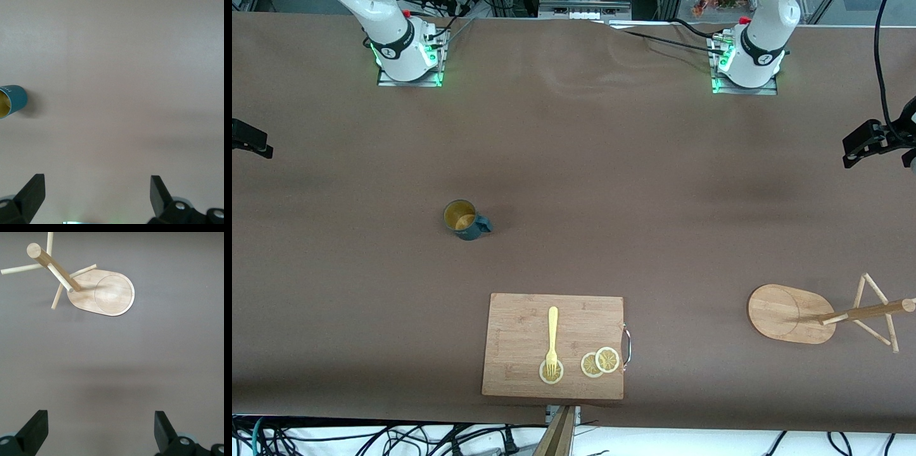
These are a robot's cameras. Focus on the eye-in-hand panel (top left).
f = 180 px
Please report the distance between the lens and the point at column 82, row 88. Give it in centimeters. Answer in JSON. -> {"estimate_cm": 53.1}
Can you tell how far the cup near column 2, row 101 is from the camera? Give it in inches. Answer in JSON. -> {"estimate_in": 20.8}
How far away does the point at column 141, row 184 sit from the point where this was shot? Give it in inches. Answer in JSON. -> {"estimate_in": 23.9}
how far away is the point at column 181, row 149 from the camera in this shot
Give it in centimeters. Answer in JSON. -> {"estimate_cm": 57.4}
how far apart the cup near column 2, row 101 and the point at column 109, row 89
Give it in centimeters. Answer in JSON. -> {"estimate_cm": 32.1}
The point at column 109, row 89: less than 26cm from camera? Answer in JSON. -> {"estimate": false}
